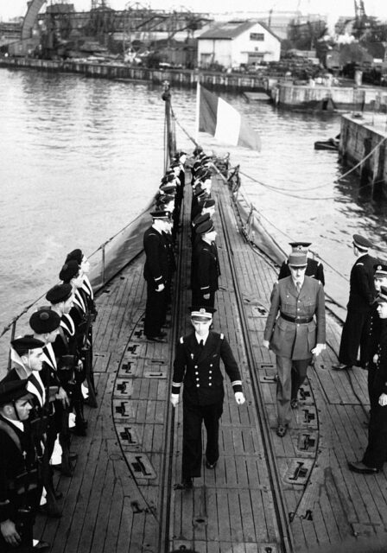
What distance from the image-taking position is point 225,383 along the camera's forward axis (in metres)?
7.59

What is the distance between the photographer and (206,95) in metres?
17.8

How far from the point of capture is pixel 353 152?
38312mm

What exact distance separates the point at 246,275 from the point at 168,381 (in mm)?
4797

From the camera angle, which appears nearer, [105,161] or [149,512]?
[149,512]

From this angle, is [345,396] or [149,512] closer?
[149,512]

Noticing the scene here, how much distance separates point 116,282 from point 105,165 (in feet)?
84.6

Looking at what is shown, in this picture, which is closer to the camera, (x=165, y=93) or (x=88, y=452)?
(x=88, y=452)

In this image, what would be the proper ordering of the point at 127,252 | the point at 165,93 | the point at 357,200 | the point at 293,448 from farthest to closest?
the point at 357,200 → the point at 165,93 → the point at 127,252 → the point at 293,448

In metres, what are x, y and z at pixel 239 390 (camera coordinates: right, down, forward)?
(0.39, 0.95, 5.46)

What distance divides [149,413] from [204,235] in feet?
8.82

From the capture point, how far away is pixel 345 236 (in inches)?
997

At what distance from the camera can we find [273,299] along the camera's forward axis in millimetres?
6422

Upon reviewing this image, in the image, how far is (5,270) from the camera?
19672 mm

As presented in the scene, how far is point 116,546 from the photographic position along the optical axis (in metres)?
4.84

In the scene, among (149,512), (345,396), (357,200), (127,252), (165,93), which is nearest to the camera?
(149,512)

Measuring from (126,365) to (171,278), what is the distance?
95.8 inches

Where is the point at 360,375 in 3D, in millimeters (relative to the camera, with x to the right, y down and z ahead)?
(2057, 1217, 8070)

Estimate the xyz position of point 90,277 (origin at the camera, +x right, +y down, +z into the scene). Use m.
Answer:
(-2.26, 0.03, 14.38)

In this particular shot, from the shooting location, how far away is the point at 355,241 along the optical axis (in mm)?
8008

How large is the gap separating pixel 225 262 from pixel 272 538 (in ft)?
25.6

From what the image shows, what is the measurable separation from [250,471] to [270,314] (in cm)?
151

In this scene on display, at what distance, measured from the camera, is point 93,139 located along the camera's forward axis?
44281 mm
